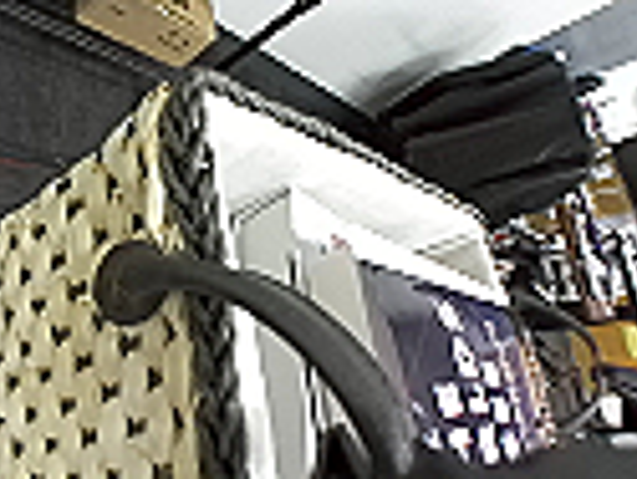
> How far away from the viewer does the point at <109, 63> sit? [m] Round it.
1.24 meters
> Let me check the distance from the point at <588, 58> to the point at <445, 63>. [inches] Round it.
25 inches
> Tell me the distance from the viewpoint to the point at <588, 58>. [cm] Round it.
205 centimeters
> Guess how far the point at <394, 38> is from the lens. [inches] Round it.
68 inches
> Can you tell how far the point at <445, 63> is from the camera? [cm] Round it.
192 centimeters
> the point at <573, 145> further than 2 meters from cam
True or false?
false
